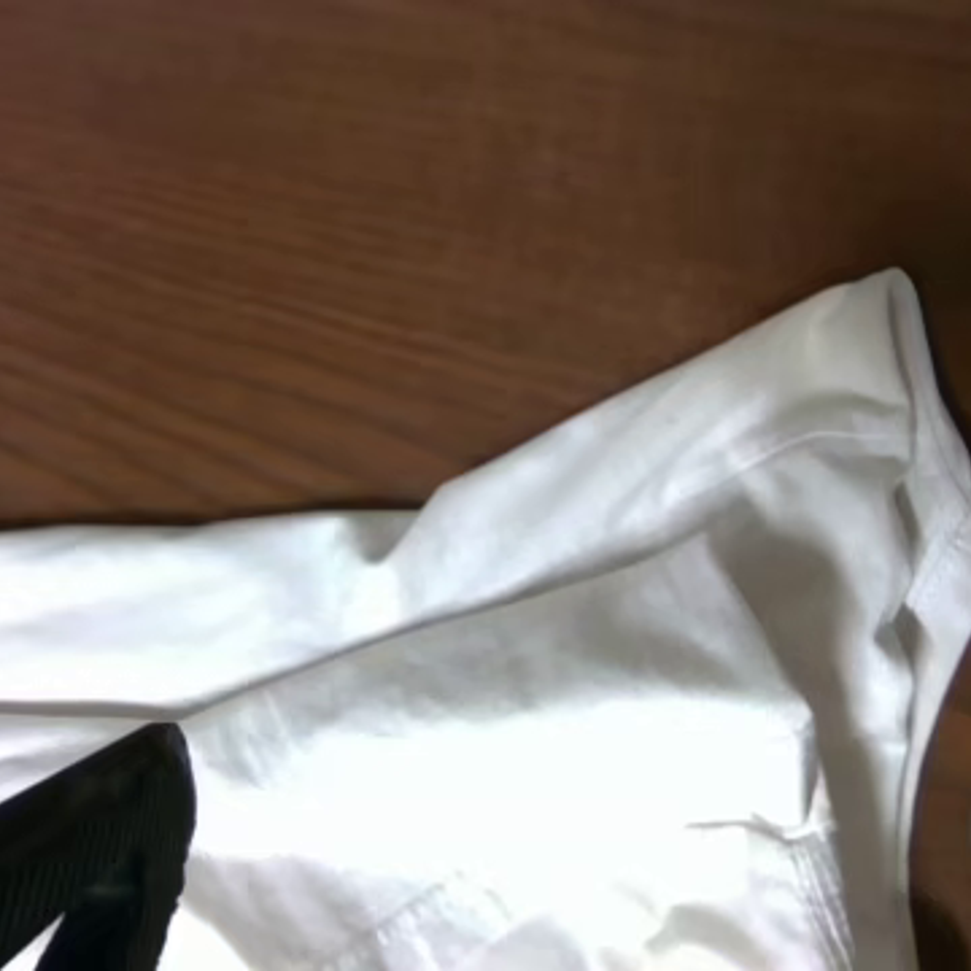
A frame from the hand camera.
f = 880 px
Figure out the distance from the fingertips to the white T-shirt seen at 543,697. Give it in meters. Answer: approx. 0.158 m
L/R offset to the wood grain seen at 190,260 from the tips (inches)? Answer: left: 5.2 in
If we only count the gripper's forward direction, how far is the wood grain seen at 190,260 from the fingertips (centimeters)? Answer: approx. 22.2 cm
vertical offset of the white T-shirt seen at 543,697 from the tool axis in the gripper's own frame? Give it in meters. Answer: down: 0.088 m
